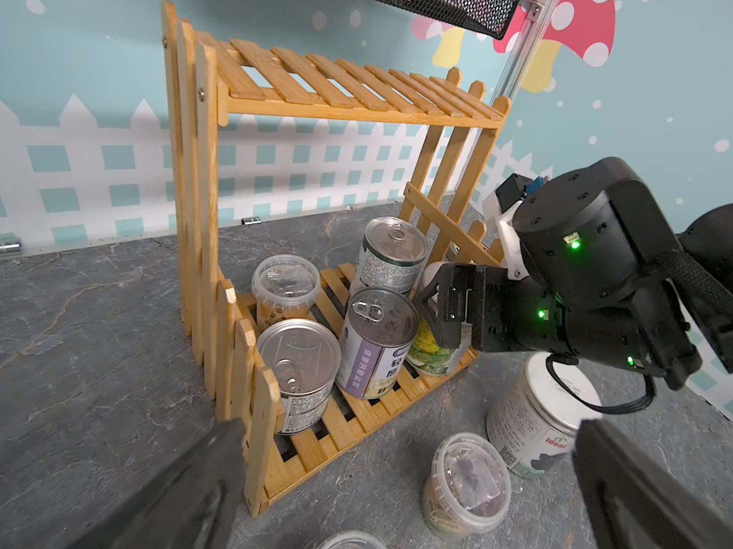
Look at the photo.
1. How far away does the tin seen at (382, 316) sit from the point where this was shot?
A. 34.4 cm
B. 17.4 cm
A
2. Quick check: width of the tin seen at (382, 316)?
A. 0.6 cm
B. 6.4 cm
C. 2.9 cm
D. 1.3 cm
B
